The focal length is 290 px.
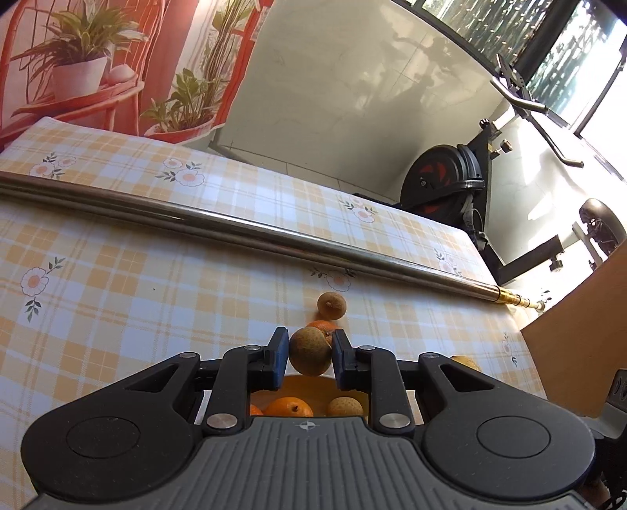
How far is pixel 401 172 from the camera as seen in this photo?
1551mm

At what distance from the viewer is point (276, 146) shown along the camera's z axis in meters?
1.355

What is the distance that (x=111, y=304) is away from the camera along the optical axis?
0.206 metres

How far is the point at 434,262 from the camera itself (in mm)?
463

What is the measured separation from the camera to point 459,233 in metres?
0.608

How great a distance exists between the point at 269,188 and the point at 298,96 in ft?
3.314

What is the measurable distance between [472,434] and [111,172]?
406 millimetres

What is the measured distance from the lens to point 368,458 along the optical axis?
0.163 feet

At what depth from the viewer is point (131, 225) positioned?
0.859ft

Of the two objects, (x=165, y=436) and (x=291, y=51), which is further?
(x=291, y=51)

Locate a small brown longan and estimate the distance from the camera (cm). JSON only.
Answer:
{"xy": [310, 351], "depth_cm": 12.8}

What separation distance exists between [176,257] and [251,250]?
8.2cm

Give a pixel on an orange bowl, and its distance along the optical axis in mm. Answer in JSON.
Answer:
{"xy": [310, 385], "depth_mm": 214}

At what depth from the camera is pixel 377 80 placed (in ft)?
3.785

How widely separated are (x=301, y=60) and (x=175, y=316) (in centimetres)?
123.6

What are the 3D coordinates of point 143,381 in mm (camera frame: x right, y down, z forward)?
(-49, 34, 72)

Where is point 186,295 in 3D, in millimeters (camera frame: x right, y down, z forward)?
(-108, 27, 245)

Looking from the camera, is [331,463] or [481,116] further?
[481,116]

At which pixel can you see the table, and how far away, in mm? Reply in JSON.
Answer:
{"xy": [118, 282], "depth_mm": 221}
